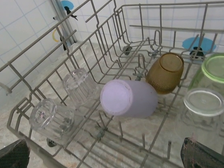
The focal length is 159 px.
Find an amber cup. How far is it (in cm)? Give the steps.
Position in the image: (166, 73)
Endpoints: (153, 87), (181, 57)
Span in the image = √((181 − 153)² + (87 − 57)²) = 41 px
Physical span ≈ 8.2 cm
Depth = focal length × physical span ÷ span in the image = 159 × 8.2 ÷ 41 = 31.8 cm
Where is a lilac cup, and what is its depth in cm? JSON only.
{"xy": [130, 98], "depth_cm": 24.6}
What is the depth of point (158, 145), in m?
0.336
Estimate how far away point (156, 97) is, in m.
0.340
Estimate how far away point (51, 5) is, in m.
0.688
